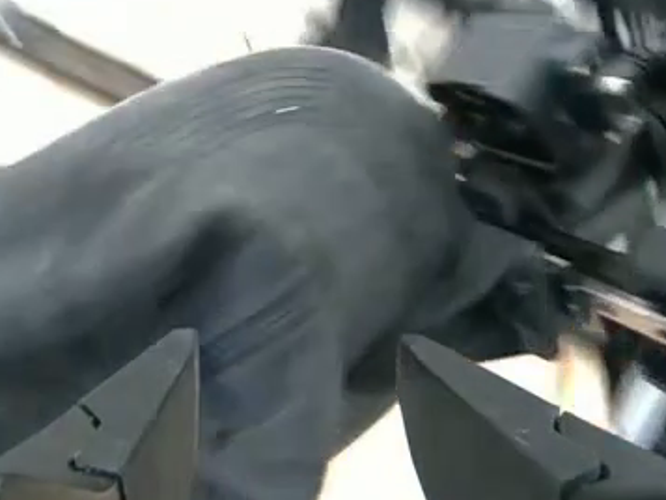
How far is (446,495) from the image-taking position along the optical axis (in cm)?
9.0

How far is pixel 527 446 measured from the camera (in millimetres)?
71

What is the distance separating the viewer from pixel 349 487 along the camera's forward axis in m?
0.498

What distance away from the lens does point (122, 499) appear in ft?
0.192

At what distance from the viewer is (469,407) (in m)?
0.082

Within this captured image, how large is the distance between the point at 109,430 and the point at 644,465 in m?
0.058

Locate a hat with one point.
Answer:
[265,454]

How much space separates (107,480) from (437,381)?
51 mm

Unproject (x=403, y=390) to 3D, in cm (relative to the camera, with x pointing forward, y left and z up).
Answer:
(10.6, -1.2, -2.4)

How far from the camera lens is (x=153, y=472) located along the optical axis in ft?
0.230

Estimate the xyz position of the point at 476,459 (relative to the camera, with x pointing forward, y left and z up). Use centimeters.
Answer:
(8.1, -1.8, -2.7)

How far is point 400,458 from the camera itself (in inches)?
21.20

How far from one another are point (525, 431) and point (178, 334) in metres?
0.056

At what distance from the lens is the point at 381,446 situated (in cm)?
53.9
